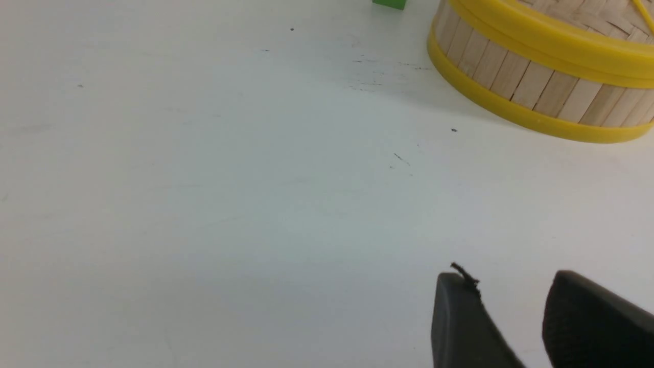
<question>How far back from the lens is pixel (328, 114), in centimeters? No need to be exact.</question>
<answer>Its depth is about 34 centimeters.</answer>
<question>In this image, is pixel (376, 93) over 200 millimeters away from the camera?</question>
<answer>yes</answer>
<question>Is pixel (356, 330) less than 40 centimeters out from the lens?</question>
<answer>yes</answer>
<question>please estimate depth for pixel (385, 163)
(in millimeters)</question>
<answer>312 millimeters or so.</answer>
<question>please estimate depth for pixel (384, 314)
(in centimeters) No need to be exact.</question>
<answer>That's 23 centimeters.</answer>
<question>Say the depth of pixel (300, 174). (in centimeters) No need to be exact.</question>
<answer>It's 29 centimeters away.</answer>
